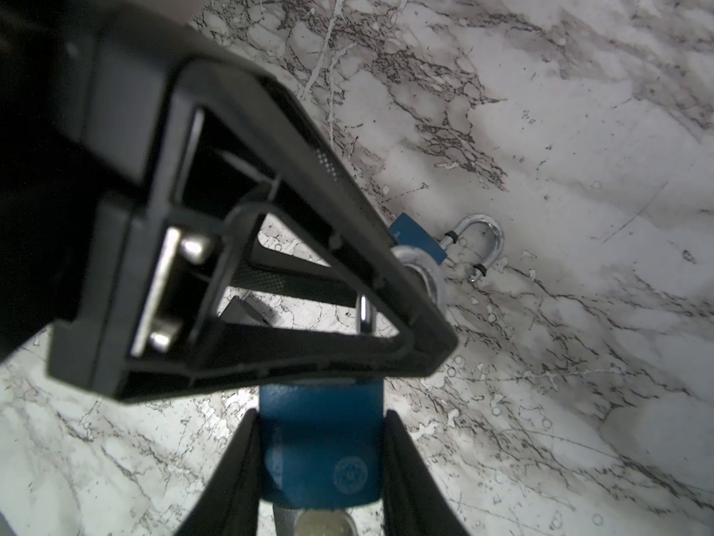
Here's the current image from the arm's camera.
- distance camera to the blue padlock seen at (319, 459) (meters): 0.084
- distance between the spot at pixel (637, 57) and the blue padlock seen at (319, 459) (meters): 0.291
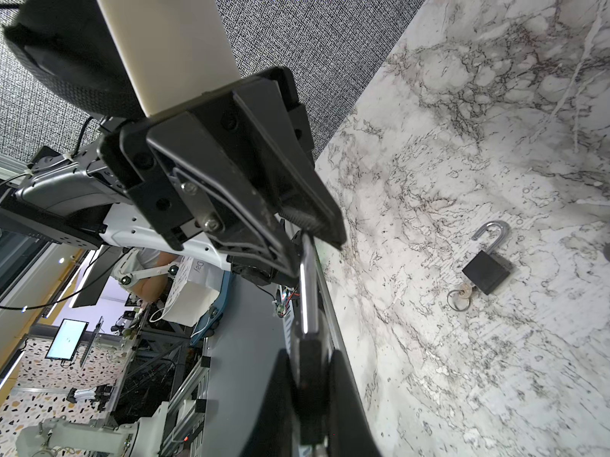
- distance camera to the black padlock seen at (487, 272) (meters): 0.236
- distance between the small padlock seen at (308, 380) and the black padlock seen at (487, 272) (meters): 0.235
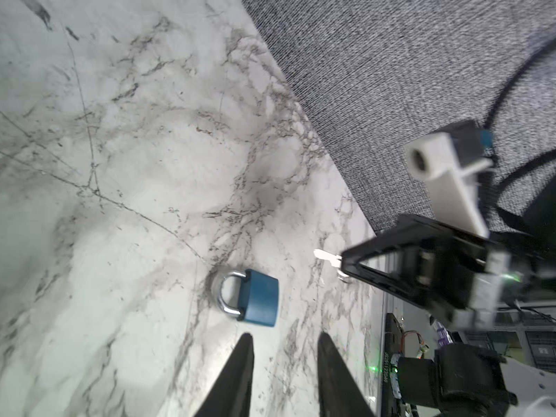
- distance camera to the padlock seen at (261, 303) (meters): 0.218
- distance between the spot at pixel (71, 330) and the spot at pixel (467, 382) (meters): 0.430
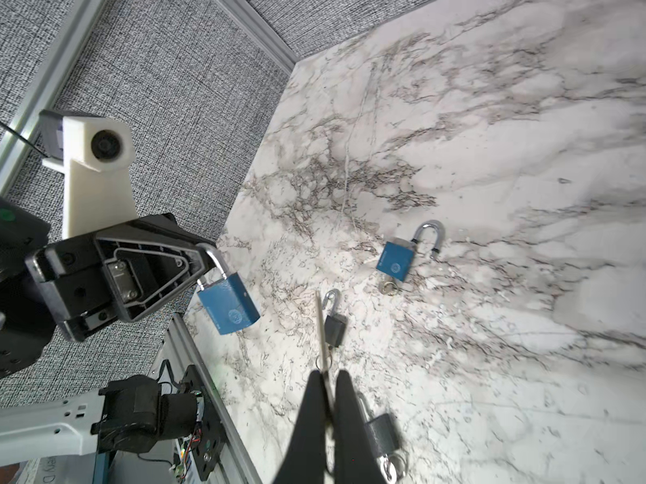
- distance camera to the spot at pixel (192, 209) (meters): 0.729
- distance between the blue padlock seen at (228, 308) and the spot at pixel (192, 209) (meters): 0.622
